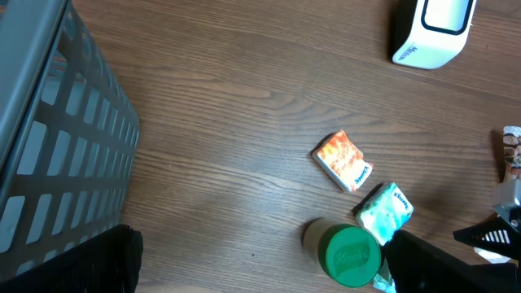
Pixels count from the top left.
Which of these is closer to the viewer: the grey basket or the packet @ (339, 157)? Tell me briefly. Going with the grey basket.
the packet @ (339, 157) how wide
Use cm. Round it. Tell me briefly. About 5 cm across.
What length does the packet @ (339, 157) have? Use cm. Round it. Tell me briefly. close to 8 cm
